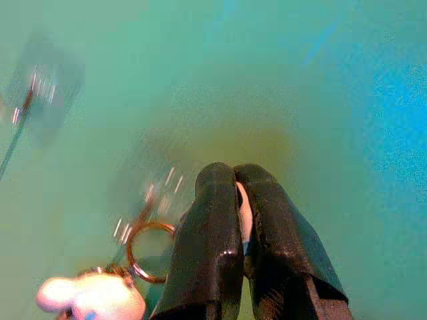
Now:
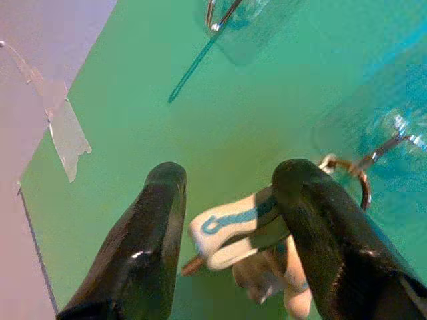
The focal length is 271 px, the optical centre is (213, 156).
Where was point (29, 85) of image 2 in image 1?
out of view
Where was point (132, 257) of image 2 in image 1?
on the gripper
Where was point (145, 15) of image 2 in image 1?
out of view
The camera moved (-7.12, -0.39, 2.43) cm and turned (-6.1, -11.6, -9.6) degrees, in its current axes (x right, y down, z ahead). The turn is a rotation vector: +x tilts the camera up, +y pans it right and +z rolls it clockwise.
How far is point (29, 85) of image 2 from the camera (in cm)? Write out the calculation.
In image 1: out of view, so can't triangulate
Depth ≈ 28.7 cm
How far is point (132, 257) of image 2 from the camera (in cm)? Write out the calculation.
In image 1: it moves with the camera, so can't triangulate
Depth ≈ 5.8 cm
